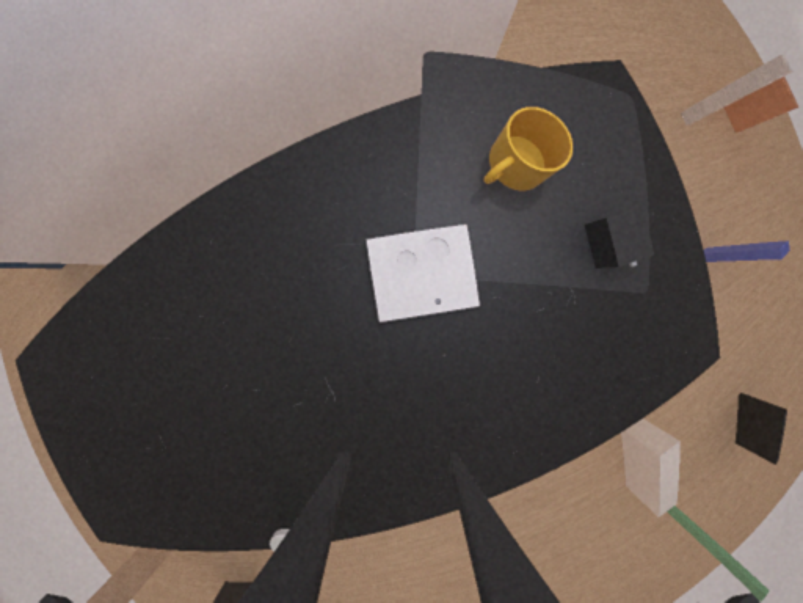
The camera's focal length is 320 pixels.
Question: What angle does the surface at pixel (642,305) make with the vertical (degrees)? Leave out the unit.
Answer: 90

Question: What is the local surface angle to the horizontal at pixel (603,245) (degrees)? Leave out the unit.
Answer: 90

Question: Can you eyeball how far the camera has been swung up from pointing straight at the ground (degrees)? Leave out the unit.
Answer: 4

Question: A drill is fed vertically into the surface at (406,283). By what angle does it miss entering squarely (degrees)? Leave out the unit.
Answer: 0

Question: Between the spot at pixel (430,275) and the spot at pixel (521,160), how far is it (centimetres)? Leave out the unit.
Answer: 18.8

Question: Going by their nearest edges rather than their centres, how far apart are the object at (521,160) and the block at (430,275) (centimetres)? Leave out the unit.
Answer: 6.2

